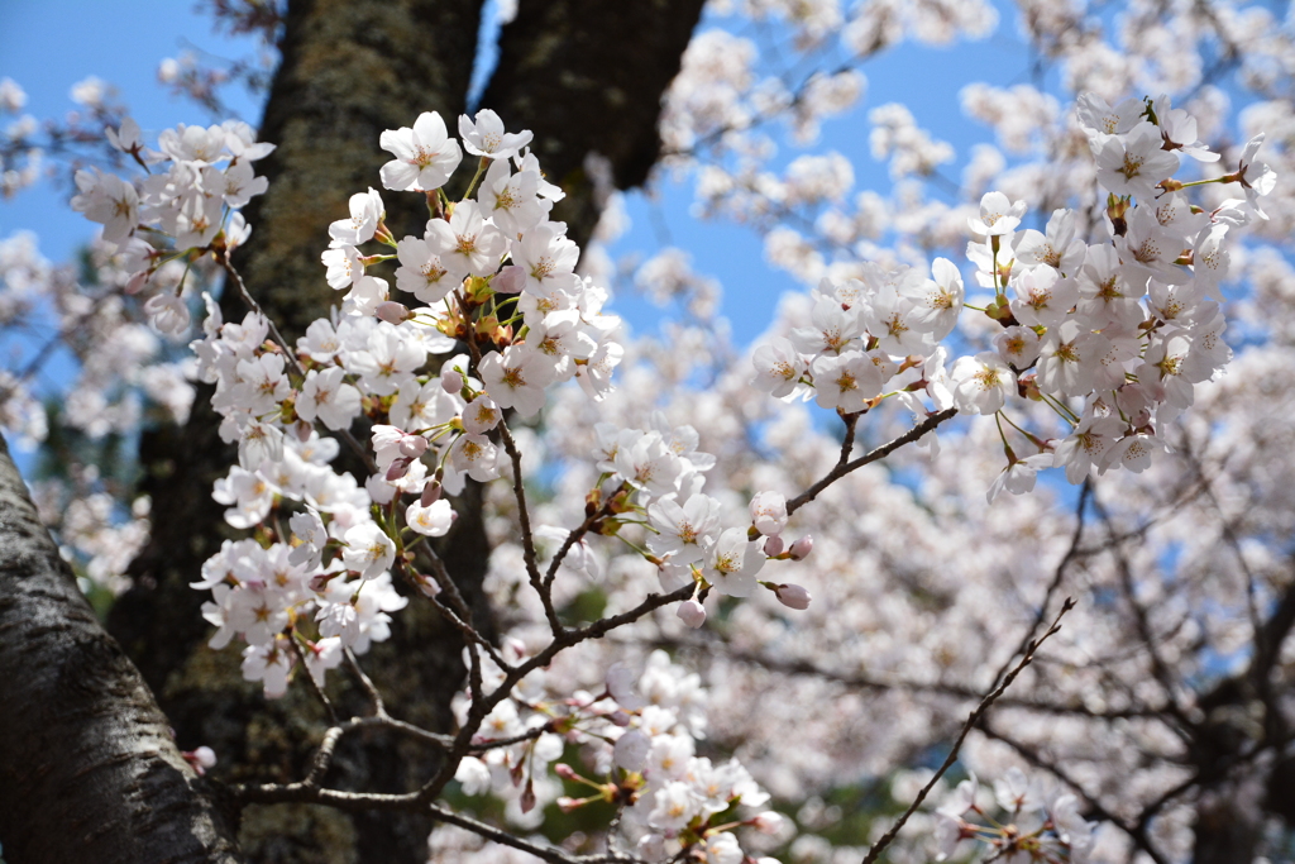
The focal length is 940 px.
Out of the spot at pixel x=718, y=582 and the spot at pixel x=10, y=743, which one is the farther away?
The spot at pixel x=10, y=743
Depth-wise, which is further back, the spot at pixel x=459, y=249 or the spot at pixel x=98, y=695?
The spot at pixel x=98, y=695
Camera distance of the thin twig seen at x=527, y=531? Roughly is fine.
399 millimetres
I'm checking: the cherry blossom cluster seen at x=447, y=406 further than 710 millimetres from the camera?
No
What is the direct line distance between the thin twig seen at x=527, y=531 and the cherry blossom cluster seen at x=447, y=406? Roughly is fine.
71 millimetres
